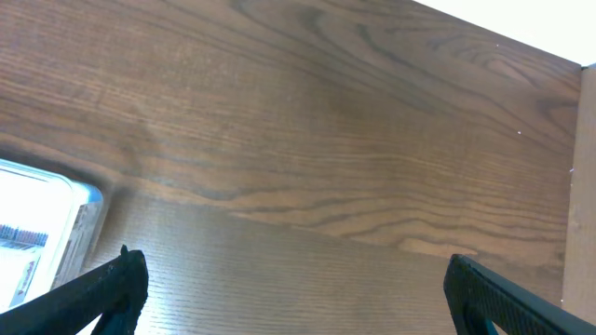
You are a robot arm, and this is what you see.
- range to the point at [278, 80]: 381 mm.
- closest between the point at [578, 105] and the point at [418, 317]: The point at [418, 317].
- the point at [443, 221] camera range: 414 mm.
- depth at the point at [100, 227]: 322 mm.
- 3D dist the point at [437, 256] to the point at [443, 221]: 49 mm.
- the point at [437, 256] z distance from camera: 408 mm.
